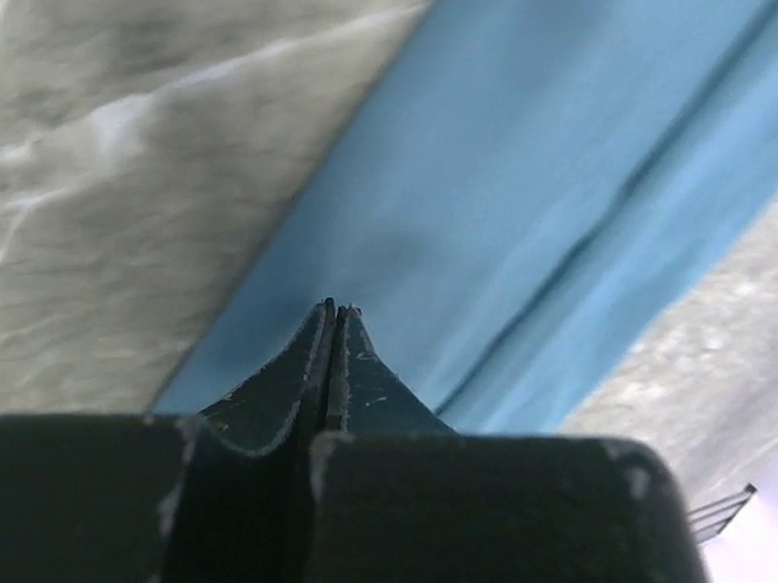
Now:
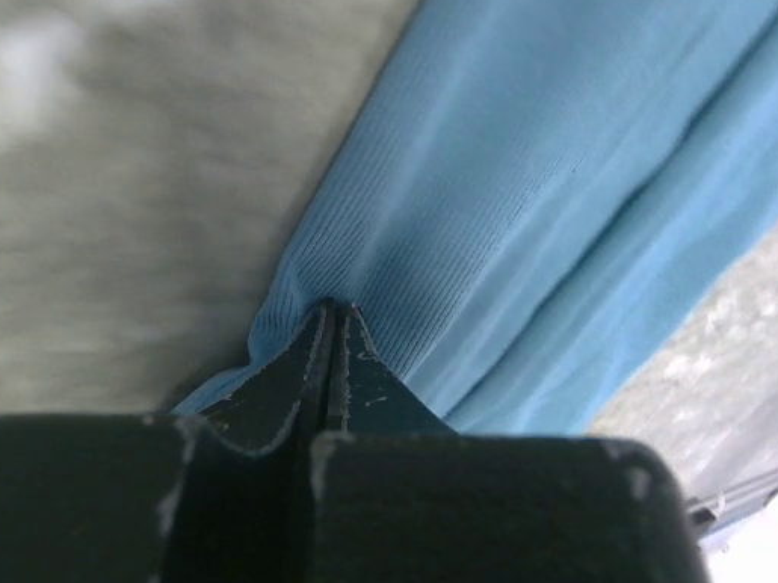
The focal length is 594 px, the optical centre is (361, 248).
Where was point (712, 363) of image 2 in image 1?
[663, 390]
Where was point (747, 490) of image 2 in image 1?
[701, 516]
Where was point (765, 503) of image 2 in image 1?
[719, 531]
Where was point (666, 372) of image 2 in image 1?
[621, 397]
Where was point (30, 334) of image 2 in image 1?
[86, 343]
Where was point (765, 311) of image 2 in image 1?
[710, 345]
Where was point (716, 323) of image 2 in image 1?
[666, 354]
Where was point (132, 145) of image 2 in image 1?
[183, 192]
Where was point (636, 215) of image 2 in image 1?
[591, 256]
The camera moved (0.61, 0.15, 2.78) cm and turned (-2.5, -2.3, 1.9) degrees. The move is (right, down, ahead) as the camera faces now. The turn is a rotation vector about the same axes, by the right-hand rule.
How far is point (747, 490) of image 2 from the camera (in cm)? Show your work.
In image 1: (701, 516)
Lens distortion: small
Without the rotation = (701, 516) rotated by (2.5, 2.3, -1.9) degrees = (735, 480)
Disparity in x = 735 - 747 = -12 px
Pixels from centre = 735 - 361 = 374 px
Depth = (focal length · move right - pixels from centre · move ahead) / disparity = (594 · 0.61 - 374 · 2.78) / (-12) = (362.34 - 1039.72) / (-12) = -677.38 / (-12) = 56.4 cm
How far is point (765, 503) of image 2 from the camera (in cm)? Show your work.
In image 1: (719, 531)
Lens distortion: small
Without the rotation = (719, 531) rotated by (2.5, 2.3, -1.9) degrees = (754, 494)
Disparity in x = 754 - 765 = -11 px
Pixels from centre = 754 - 361 = 393 px
Depth = (focal length · move right - pixels from centre · move ahead) / disparity = (594 · 0.61 - 393 · 2.78) / (-11) = (362.34 - 1092.54) / (-11) = -730.2 / (-11) = 66.4 cm
